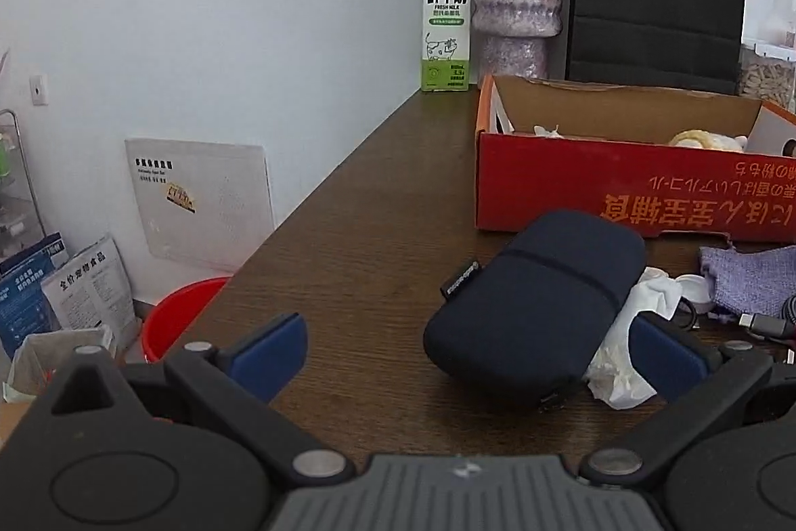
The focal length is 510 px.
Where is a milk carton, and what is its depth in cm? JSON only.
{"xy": [445, 36], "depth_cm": 74.0}
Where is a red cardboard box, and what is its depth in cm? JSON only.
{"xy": [614, 164], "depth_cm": 32.5}
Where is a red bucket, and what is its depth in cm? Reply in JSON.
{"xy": [181, 307], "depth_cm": 96.5}
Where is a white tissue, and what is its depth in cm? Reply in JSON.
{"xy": [614, 381], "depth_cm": 20.3}
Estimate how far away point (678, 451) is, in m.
0.062
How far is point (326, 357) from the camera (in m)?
0.240
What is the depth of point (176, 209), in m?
1.078
